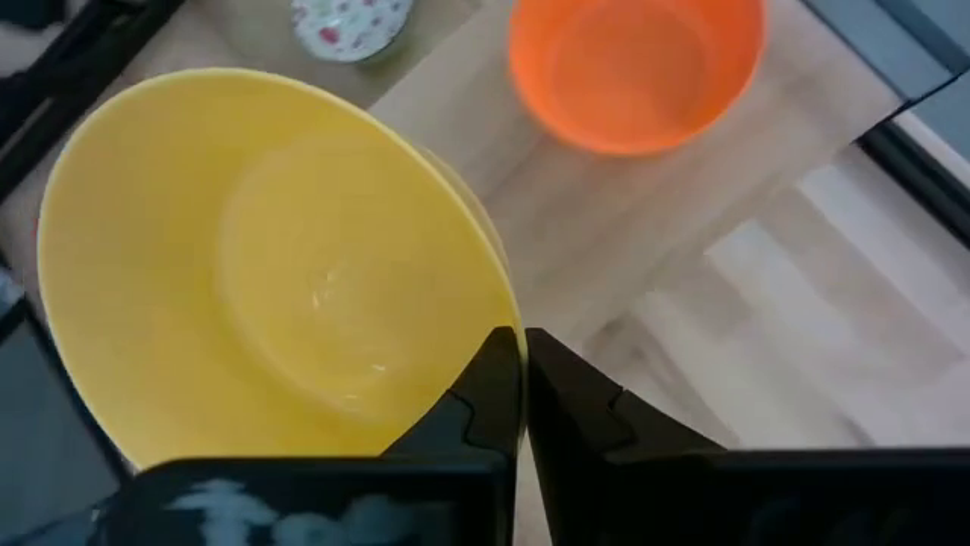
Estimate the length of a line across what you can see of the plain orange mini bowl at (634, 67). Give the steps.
Real size ≈ 10.6 cm
Edges: (513, 77), (750, 77)
Size in the image = 750 - 513 = 237 px
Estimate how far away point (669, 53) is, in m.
0.261
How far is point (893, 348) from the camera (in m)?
0.357
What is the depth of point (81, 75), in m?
0.526
